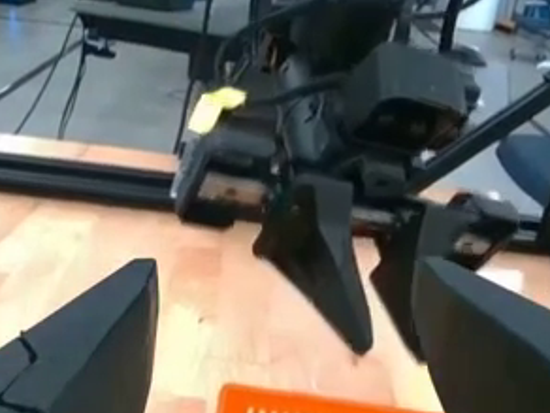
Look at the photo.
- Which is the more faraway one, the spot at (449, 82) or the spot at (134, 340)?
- The spot at (449, 82)
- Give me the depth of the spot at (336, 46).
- 0.340m
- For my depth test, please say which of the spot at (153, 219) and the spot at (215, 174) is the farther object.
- The spot at (153, 219)
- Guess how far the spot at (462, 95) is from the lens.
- 0.306m
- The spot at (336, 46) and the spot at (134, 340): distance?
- 0.281m
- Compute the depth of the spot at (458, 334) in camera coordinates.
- 0.092m
